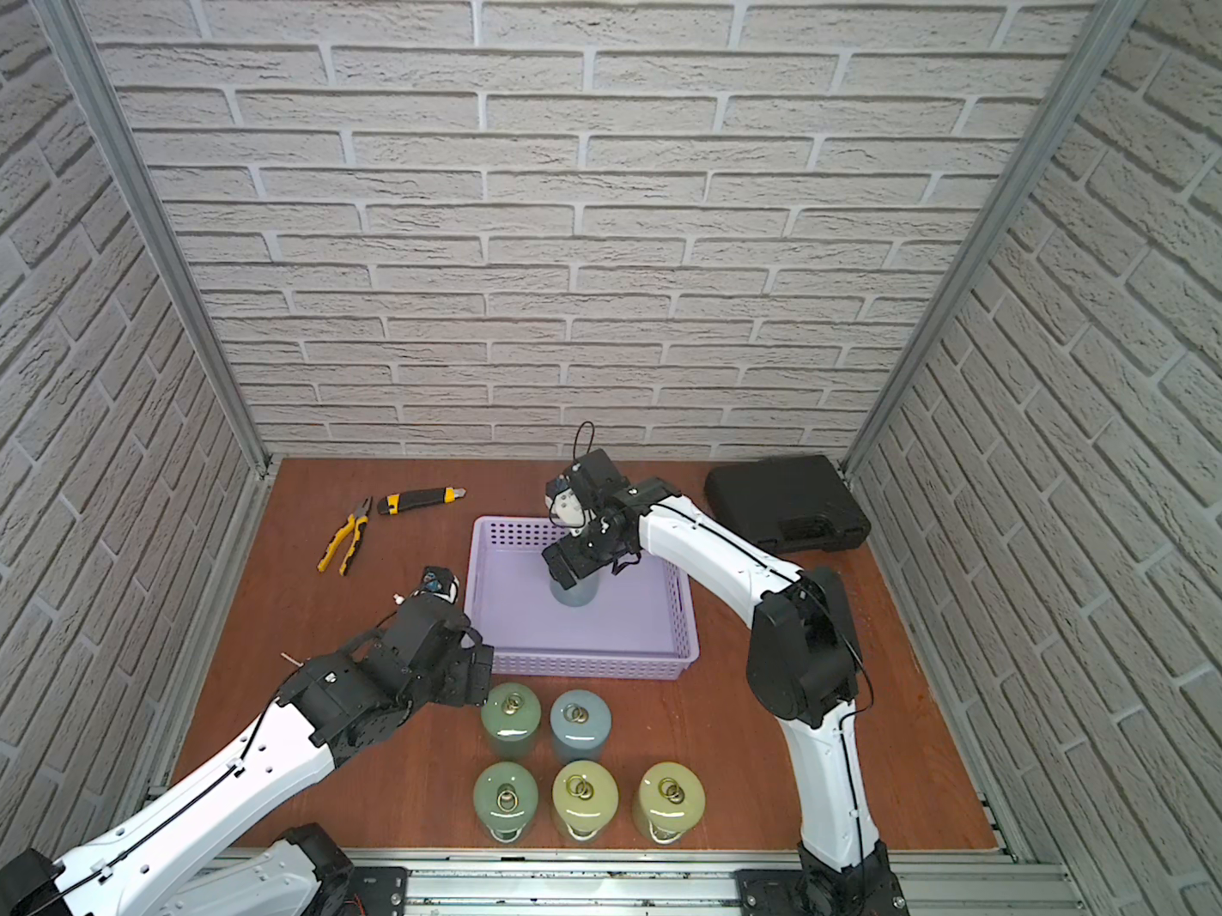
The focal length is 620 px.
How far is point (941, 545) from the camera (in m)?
1.006
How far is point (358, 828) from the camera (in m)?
0.819
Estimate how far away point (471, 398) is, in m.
1.165
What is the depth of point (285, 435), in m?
1.221
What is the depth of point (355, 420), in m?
1.188
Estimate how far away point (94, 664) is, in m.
0.794
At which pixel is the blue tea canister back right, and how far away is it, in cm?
(580, 719), 80.9 cm
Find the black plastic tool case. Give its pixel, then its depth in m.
(799, 503), 1.100 m
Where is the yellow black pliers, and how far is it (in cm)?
(355, 524), 110.6 cm
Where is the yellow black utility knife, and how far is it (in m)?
(387, 505), 1.139 m
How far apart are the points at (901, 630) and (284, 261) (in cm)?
113.3
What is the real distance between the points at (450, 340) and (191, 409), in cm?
44.1
